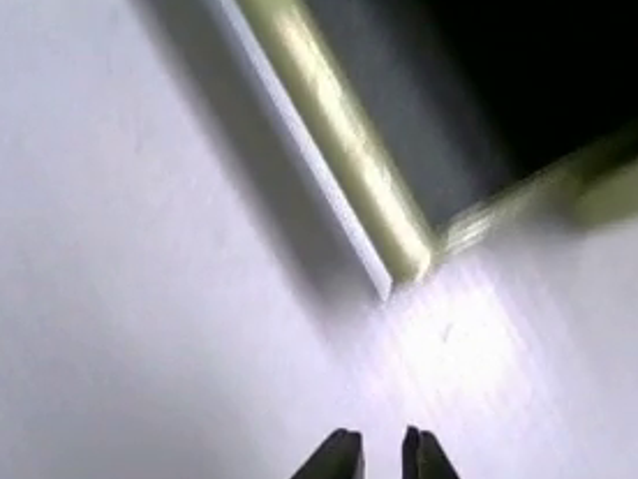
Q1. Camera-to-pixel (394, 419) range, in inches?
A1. 11.8

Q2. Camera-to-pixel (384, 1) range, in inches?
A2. 11.5

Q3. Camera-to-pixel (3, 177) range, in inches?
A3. 11.9

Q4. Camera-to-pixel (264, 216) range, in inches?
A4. 12.0

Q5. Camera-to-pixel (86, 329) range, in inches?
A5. 11.7

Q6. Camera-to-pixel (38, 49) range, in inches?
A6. 12.1

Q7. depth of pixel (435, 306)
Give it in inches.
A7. 12.0

